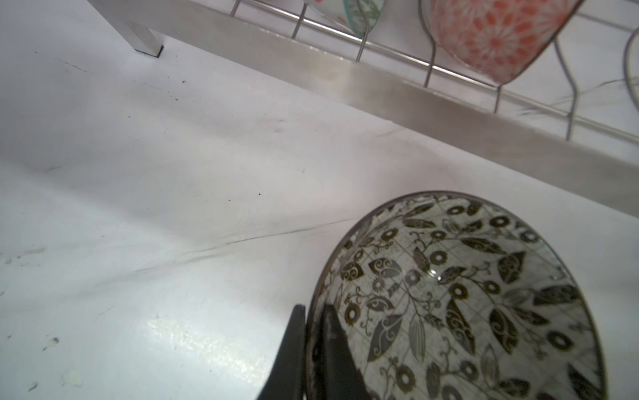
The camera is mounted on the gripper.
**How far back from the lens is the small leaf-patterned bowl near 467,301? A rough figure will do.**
12 cm

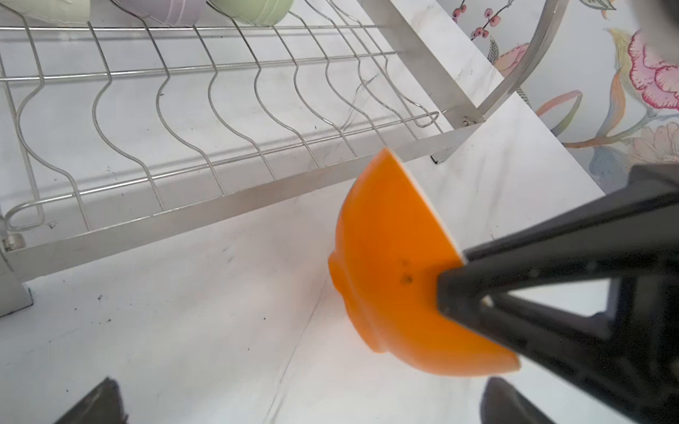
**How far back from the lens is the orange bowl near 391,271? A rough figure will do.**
16 cm

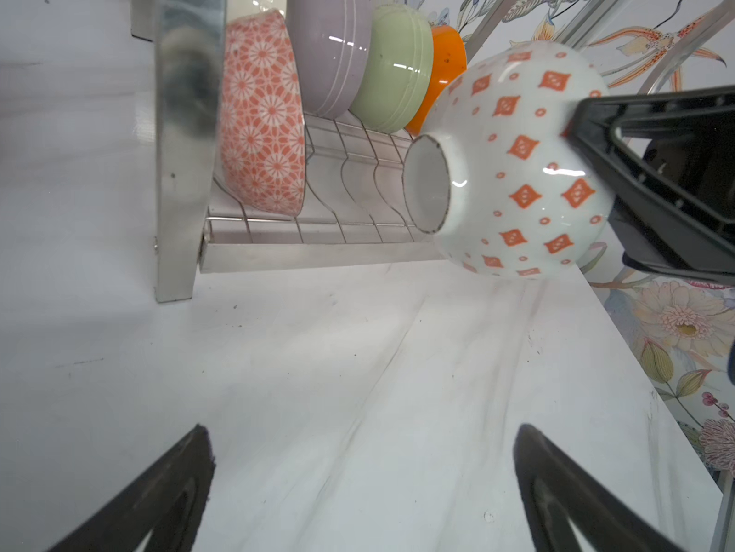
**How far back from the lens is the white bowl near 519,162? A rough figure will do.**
13 cm

